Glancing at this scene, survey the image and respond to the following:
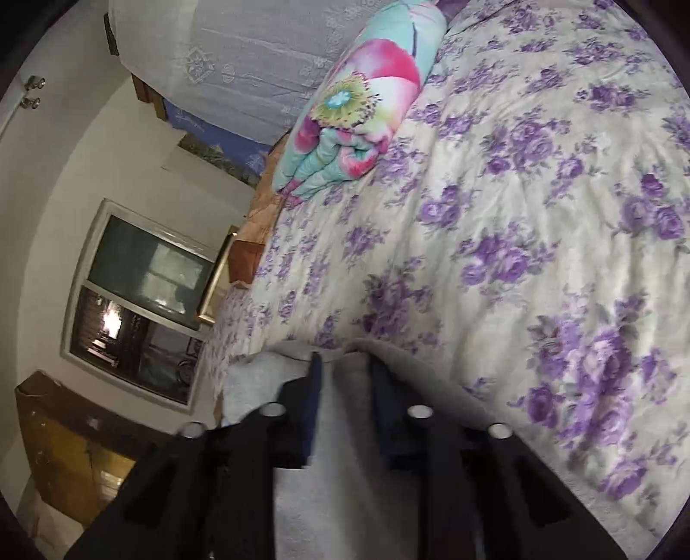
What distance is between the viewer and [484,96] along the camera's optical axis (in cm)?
18.7

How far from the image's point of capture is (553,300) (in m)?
0.102

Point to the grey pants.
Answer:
(337, 431)

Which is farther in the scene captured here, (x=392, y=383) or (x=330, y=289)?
(x=330, y=289)

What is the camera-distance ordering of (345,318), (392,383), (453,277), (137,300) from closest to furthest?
(392,383) < (453,277) < (345,318) < (137,300)

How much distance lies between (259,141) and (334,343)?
105.4 cm

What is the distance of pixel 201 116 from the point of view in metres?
0.801

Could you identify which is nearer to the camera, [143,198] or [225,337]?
[225,337]

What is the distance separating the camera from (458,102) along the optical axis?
0.218 metres

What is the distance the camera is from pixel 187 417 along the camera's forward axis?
1529mm

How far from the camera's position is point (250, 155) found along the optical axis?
1.233 meters

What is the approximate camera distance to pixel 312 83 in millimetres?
624

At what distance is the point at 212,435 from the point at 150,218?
1.827 m

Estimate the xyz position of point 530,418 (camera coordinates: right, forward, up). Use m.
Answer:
(0.083, 0.090, -0.056)

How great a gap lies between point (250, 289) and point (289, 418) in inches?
25.75

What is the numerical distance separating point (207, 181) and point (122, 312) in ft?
3.901

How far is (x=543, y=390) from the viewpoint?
90 mm

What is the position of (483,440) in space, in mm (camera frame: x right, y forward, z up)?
(40, 61, -43)
